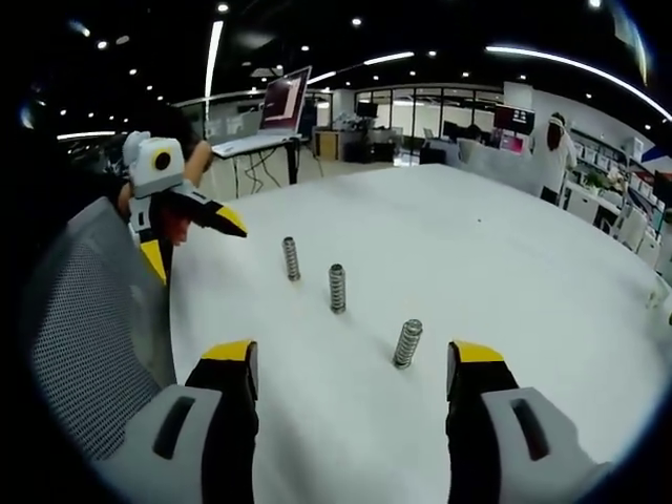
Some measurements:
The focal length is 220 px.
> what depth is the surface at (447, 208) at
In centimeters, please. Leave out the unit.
50.6
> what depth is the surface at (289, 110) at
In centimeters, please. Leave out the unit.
64.0
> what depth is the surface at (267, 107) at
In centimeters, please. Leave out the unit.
76.1
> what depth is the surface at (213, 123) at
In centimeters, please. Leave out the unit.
422.7
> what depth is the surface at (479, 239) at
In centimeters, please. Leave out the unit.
37.2
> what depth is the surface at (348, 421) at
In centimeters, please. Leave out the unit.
13.1
